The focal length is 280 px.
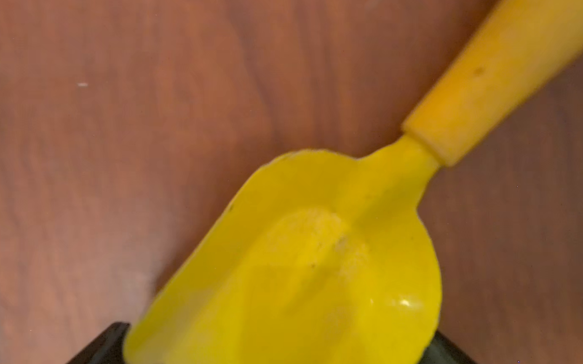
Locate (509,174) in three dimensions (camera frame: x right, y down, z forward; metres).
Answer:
(0.068, -0.002, 0.094)

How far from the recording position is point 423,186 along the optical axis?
8.3 cm

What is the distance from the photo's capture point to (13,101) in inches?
3.68

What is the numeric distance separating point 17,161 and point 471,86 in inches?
5.88

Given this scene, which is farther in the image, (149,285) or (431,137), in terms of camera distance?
(149,285)

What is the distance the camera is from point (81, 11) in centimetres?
8.9

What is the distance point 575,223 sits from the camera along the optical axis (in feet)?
0.31

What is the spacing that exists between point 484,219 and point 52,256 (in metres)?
0.15

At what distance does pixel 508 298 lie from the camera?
0.10m

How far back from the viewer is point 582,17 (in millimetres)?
74

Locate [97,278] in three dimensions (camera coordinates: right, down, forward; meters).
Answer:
(-0.072, 0.033, 0.101)

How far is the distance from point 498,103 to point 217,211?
8.7cm

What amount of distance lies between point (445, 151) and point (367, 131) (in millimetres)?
23

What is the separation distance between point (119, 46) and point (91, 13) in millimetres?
14

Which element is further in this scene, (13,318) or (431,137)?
(13,318)

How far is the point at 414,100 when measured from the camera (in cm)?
9.1

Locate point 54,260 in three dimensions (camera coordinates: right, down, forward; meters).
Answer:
(-0.089, 0.027, 0.100)

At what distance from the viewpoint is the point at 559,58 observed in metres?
0.08

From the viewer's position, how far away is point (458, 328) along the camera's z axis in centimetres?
10.0
